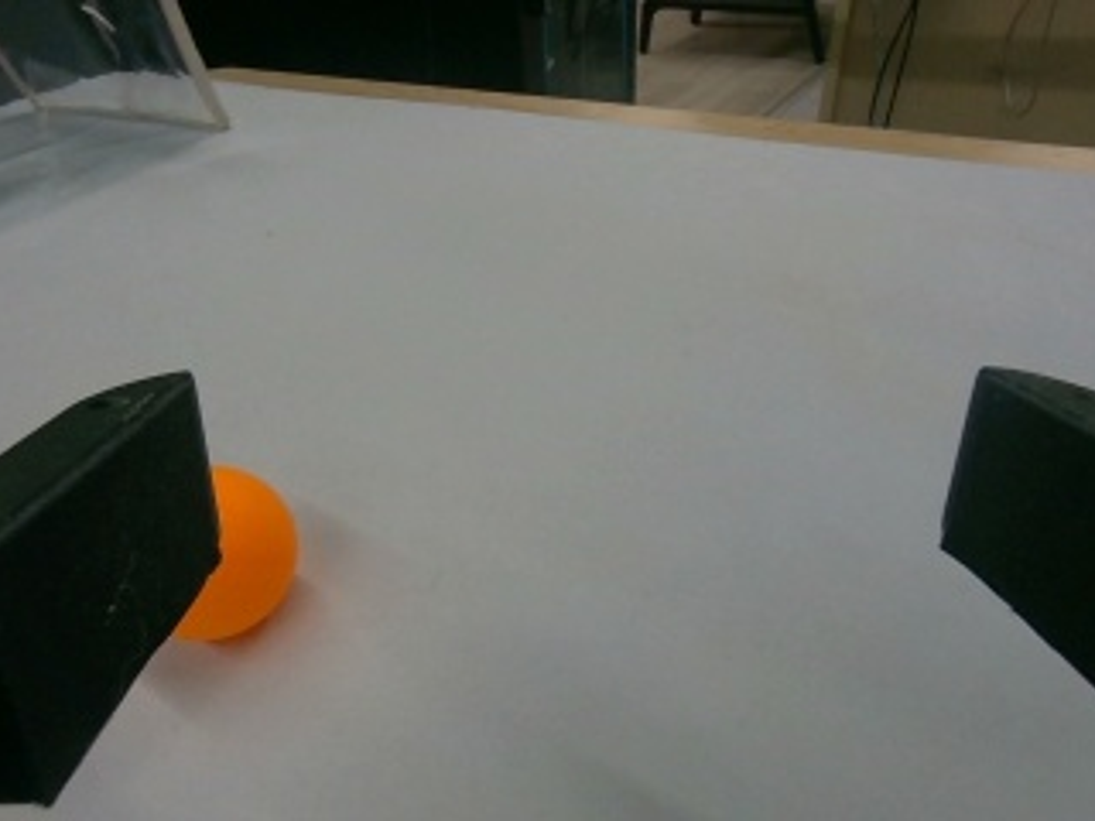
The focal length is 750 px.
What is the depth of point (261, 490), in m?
0.171
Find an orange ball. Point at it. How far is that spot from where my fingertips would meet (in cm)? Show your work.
Where the fingertips would meet: at (584, 453), depth: about 11.2 cm
Orange ball: at (248, 586), depth: about 15.9 cm
Forward = object depth - fingertip depth = 15.9 - 11.2 = 4.7 cm
Right of the fingertips: about -6.8 cm
Down from the fingertips: about 3.2 cm
Straight-line distance = sqrt(forward^2 + right^2 + down^2) = sqrt(4.7^2 + (-6.8)^2 + 3.2^2) = 8.9 cm
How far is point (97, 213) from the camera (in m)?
0.403
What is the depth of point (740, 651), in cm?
16.1
